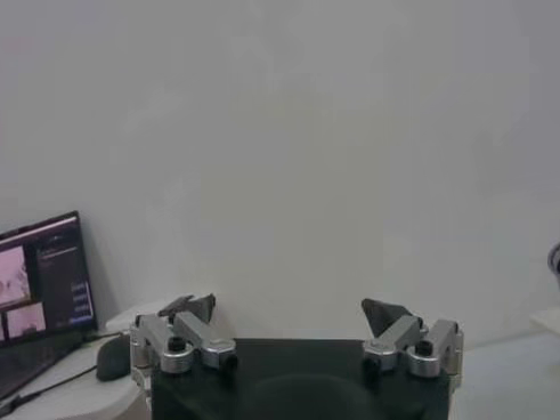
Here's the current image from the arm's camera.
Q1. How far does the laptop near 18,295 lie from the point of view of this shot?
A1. About 810 mm

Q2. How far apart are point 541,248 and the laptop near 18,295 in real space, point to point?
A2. About 1046 mm

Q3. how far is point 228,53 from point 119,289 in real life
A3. About 537 mm

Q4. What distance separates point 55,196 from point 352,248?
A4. About 645 mm

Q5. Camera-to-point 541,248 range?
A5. About 648 mm

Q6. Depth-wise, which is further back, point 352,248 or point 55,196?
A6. Point 55,196

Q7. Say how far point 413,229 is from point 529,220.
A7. About 193 mm

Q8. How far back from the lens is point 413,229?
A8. About 682 mm

